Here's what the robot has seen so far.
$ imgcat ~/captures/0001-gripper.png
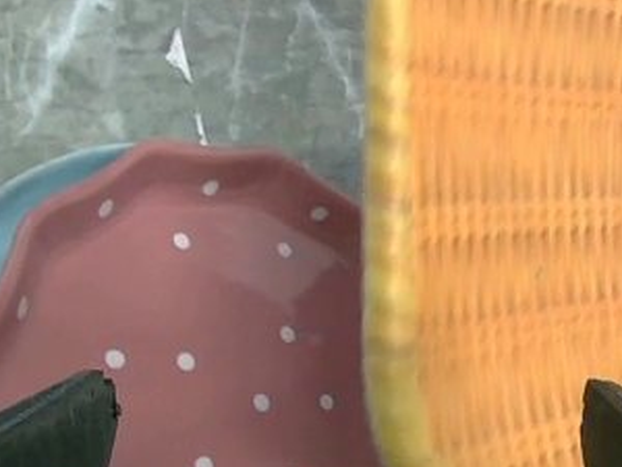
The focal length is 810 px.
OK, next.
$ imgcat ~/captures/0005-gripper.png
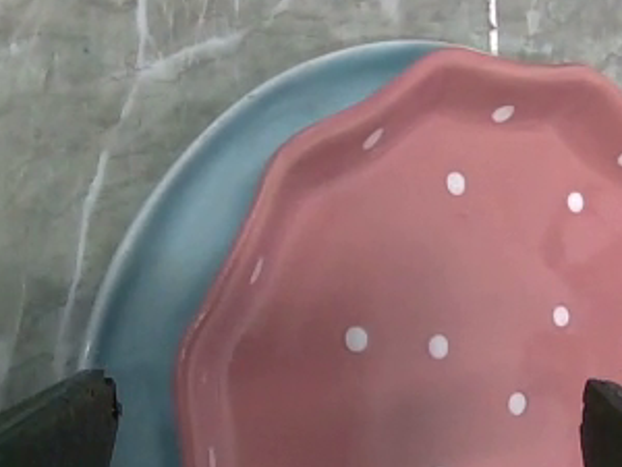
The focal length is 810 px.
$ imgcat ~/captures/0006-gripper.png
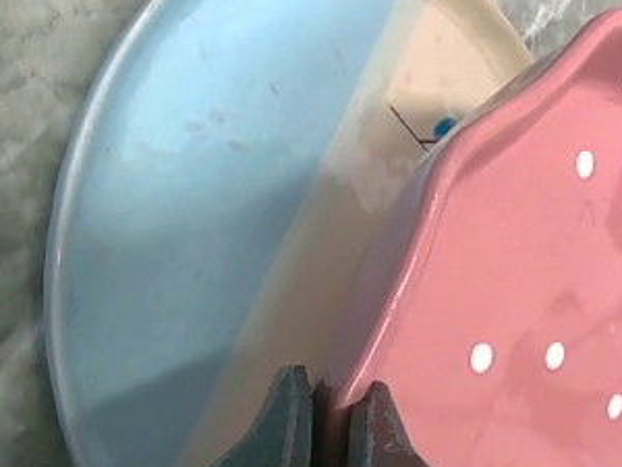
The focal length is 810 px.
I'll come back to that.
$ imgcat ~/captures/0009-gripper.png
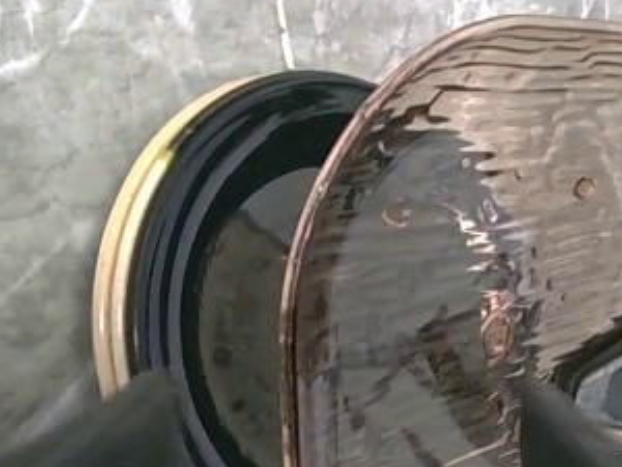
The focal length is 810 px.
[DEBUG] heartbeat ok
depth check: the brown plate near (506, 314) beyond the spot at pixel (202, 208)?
no

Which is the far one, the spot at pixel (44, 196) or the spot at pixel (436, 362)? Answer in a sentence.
Measured from the camera, the farther of the spot at pixel (44, 196) and the spot at pixel (436, 362) is the spot at pixel (44, 196).

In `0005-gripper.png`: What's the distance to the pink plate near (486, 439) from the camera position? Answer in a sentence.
As far as I can tell, the pink plate near (486, 439) is 218 mm from the camera.

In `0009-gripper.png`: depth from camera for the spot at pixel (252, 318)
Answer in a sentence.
The depth at the spot at pixel (252, 318) is 230 mm.

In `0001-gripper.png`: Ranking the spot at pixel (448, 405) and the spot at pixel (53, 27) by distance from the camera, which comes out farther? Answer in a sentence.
Looking at the spot at pixel (448, 405) and the spot at pixel (53, 27), the one further back is the spot at pixel (53, 27).

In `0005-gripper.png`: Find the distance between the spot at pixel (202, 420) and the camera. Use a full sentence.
The camera's distance to the spot at pixel (202, 420) comes out to 175 mm.

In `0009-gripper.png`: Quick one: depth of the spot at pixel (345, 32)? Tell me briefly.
The depth of the spot at pixel (345, 32) is 292 mm.

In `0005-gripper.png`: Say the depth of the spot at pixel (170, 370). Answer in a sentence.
The estimated depth of the spot at pixel (170, 370) from the camera is 200 mm.

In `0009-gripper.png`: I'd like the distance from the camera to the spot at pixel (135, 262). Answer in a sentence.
From the lens, the spot at pixel (135, 262) is about 202 mm away.

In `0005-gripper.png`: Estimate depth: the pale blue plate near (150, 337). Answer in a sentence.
The pale blue plate near (150, 337) sits 199 mm from the camera.

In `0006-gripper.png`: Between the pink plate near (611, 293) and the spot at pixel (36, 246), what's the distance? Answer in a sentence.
The direct distance between the pink plate near (611, 293) and the spot at pixel (36, 246) works out to 133 mm.

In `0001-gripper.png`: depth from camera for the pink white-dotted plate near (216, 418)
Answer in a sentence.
The estimated depth of the pink white-dotted plate near (216, 418) from the camera is 275 mm.

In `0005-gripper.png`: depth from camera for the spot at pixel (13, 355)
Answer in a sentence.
Measured from the camera, the spot at pixel (13, 355) is 186 mm away.

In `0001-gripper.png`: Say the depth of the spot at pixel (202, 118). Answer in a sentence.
Measured from the camera, the spot at pixel (202, 118) is 345 mm away.

